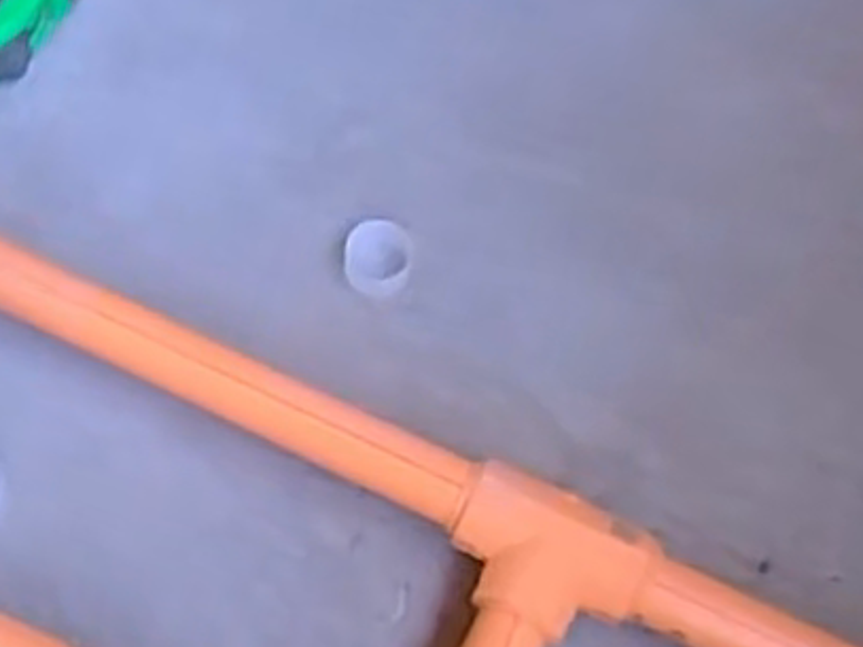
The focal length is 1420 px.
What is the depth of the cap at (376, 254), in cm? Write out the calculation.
Edges: (375, 218), (375, 299)
Physical size ≈ 3.3 cm
Size in the image = 299 − 218 = 81 px
Depth = focal length × physical size / size in the image = 1420 × 3.3 / 81 = 57.9 cm
